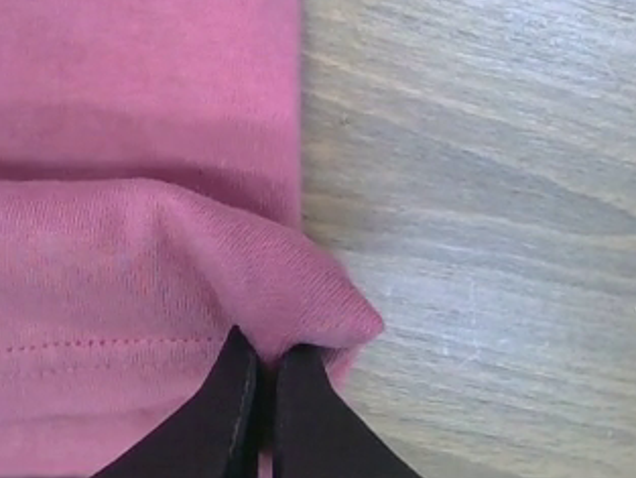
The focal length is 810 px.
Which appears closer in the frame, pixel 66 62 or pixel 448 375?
pixel 66 62

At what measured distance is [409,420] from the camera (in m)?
0.197

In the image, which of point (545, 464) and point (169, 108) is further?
point (545, 464)

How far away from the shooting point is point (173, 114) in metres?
0.161

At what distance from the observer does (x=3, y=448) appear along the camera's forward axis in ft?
0.593

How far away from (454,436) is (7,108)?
0.420ft

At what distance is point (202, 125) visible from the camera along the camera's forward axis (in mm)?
162

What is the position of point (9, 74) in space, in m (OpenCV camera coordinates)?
(-0.061, -0.032, 0.156)

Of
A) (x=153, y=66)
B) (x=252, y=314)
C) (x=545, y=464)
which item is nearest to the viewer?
(x=252, y=314)

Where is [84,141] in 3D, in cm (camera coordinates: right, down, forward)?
(-4.7, -2.0, 16.1)

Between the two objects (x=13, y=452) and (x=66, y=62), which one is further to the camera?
(x=13, y=452)

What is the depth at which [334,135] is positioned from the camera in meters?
0.172

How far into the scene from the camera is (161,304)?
154 mm

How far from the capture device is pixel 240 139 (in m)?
0.163

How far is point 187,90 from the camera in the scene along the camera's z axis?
15.9 cm

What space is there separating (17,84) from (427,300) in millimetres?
100

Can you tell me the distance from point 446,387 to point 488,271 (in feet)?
0.102

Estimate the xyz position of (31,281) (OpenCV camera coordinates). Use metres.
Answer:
(-0.055, 0.008, 0.152)

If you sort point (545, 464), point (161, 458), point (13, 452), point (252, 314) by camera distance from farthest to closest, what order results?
point (545, 464), point (13, 452), point (252, 314), point (161, 458)

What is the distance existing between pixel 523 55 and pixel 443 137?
2.3 cm

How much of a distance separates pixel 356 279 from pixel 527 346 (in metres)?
0.045

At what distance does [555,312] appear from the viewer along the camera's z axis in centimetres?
19.0

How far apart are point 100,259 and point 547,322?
0.105 meters
